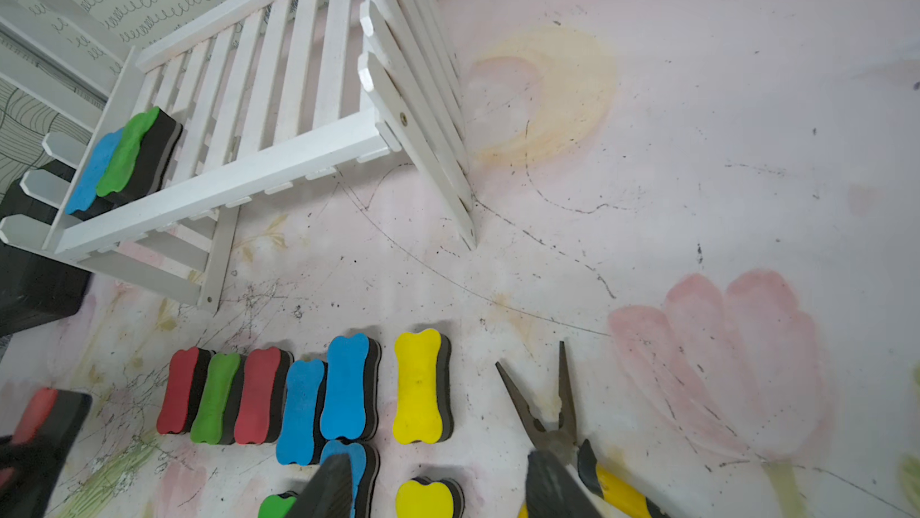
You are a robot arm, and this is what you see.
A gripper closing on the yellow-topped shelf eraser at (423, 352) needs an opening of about 3.5cm.
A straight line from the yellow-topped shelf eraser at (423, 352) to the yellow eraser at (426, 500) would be 8.5cm long.
